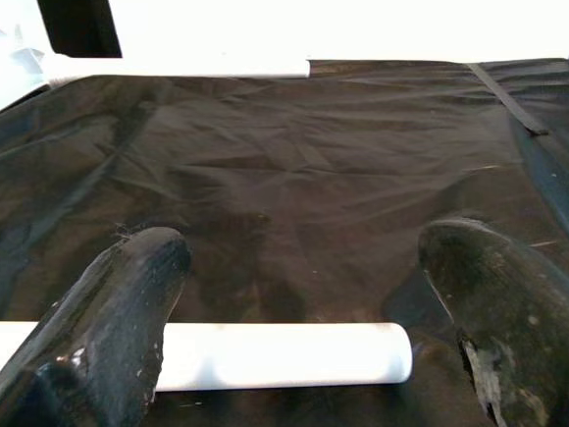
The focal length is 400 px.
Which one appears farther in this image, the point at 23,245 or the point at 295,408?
the point at 23,245

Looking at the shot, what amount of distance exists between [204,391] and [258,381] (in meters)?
0.03

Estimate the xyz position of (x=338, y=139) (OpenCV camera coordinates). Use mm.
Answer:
(50, -68, 364)

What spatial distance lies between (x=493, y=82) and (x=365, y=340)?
0.45 m

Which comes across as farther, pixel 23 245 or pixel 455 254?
pixel 23 245

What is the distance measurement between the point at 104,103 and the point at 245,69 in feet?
0.60

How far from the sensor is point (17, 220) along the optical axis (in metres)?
0.27

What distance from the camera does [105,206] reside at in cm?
27.9

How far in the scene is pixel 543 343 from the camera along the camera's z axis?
6.3 centimetres

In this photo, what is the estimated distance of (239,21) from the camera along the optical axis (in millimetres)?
577

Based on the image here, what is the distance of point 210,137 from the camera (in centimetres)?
36.7

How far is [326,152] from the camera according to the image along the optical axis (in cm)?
34.3

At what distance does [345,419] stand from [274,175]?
0.618 feet

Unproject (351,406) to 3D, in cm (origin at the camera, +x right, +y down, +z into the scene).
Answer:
(2.8, 8.2, 16.9)

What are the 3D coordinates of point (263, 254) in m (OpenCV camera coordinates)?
(-0.013, 0.025, 0.239)

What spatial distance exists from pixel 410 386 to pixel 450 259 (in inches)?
4.35

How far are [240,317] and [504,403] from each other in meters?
0.15

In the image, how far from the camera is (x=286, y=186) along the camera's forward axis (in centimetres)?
29.6

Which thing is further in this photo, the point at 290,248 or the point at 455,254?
the point at 290,248

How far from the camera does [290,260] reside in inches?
9.29

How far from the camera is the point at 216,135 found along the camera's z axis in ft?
1.22

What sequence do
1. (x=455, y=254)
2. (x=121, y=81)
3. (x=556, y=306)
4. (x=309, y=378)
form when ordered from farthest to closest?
(x=121, y=81)
(x=309, y=378)
(x=455, y=254)
(x=556, y=306)

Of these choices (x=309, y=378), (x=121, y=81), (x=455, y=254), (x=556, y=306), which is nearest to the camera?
(x=556, y=306)
